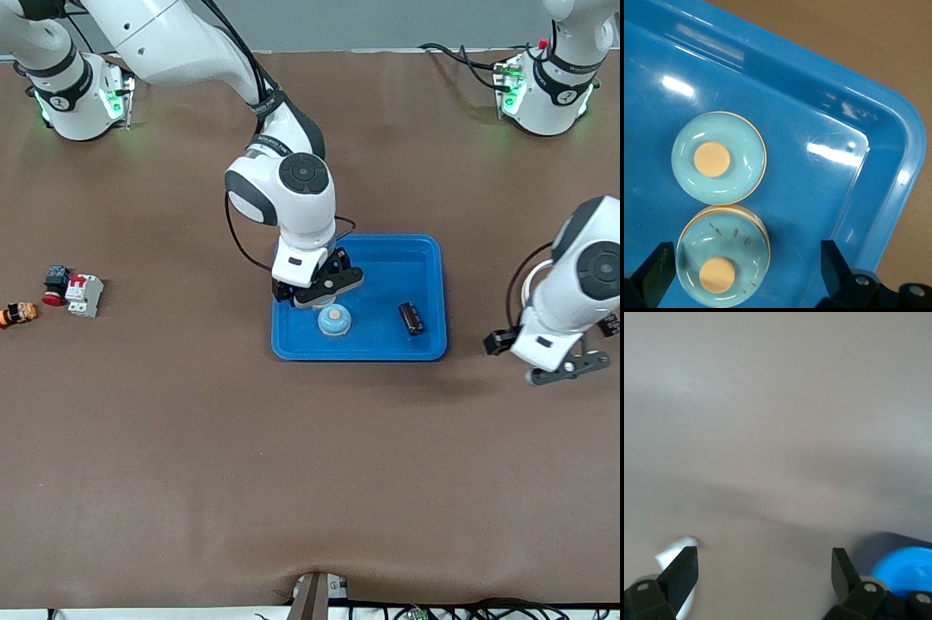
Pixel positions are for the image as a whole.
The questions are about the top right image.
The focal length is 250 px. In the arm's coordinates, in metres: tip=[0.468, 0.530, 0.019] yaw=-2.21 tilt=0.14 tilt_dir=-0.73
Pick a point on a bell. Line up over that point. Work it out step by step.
Bell: pixel (723, 257)
Going straight down, the gripper lands at: (748, 245)
Error right in the image ≈ -0.012 m
Error up in the image ≈ 0.002 m
Image right, in the arm's axes = (cos(yaw), sin(yaw)) = (cos(-2.21), sin(-2.21)) = (-0.597, -0.803)
Image up, in the arm's axes = (-sin(yaw), cos(yaw)) = (0.803, -0.597)
Move = error right × image right + error up × image up = -0.012 × (-0.597, -0.803) + 0.002 × (0.803, -0.597) = (0.009, 0.008) m
Goal = tip + move = (0.468, 0.530) + (0.009, 0.008) = (0.477, 0.538) m
Length of the move = √(0.009² + 0.008²) = 0.012 m
Already lined up (within 0.02 m)? 0.012 < 0.02, so yes
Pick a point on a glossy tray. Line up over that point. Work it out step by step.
Glossy tray: pixel (878, 167)
Going straight down, the gripper lands at: (748, 245)
Error right in the image ≈ 0.090 m
Error up in the image ≈ 0.050 m
Image right, in the arm's axes = (cos(yaw), sin(yaw)) = (cos(-2.21), sin(-2.21)) = (-0.597, -0.803)
Image up, in the arm's axes = (-sin(yaw), cos(yaw)) = (0.803, -0.597)
Move = error right × image right + error up × image up = 0.090 × (-0.597, -0.803) + 0.050 × (0.803, -0.597) = (-0.014, -0.102) m
Goal = tip + move = (0.468, 0.530) + (-0.014, -0.102) = (0.454, 0.428) m
Length of the move = √((-0.014)² + (-0.102)²) = 0.103 m
Already lined up (within 0.02 m)? 0.103 ≥ 0.02, so no
